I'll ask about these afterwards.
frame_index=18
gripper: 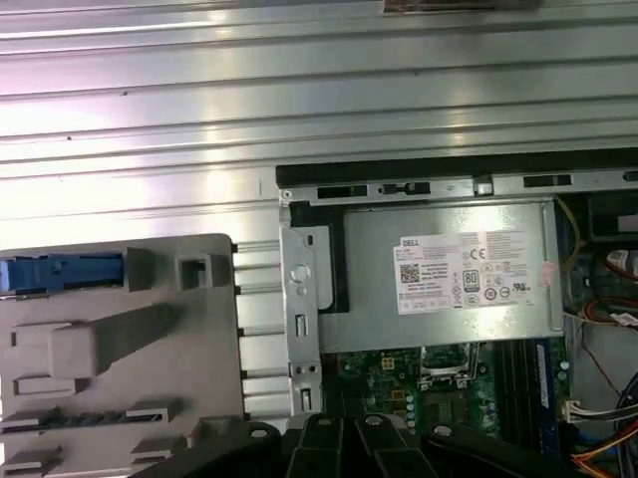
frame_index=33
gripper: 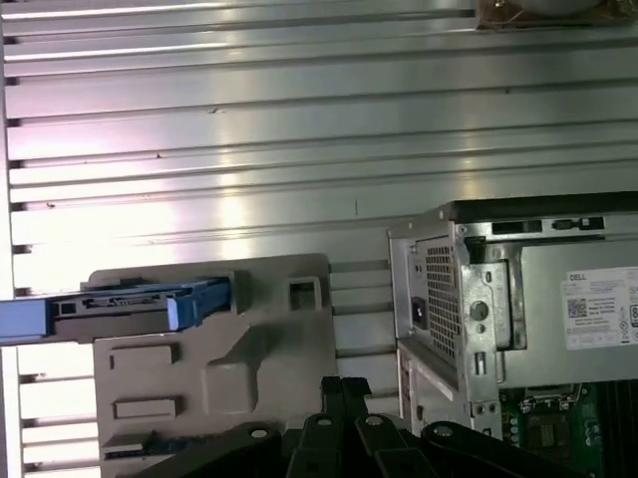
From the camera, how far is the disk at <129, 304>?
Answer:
21.2 cm
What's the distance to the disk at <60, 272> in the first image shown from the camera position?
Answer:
24.5 cm
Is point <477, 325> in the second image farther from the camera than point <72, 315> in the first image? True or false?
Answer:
false
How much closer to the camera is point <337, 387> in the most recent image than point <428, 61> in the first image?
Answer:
24.3 cm
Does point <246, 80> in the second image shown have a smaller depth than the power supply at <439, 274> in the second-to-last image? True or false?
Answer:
false
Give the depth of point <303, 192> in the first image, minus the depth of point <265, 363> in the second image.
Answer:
-14.8 cm
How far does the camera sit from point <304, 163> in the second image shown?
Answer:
37.4 cm
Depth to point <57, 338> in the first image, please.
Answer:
22.4 cm
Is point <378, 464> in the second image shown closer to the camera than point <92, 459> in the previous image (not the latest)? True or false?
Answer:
true
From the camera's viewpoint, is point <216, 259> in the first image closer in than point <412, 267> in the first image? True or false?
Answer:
false
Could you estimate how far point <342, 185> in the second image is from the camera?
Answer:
37.3 cm
